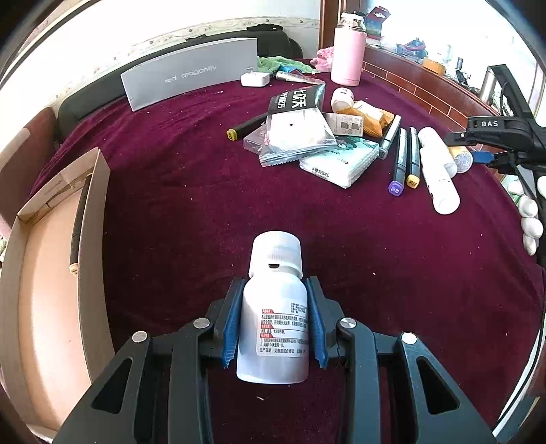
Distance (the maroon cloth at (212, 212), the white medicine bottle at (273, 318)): 10cm
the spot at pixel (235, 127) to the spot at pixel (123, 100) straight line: 48cm
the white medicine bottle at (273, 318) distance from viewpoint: 9cm
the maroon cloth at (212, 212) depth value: 16cm
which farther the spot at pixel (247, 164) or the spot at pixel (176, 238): the spot at pixel (247, 164)
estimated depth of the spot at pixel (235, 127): 21cm
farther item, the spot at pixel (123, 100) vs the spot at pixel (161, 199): the spot at pixel (123, 100)
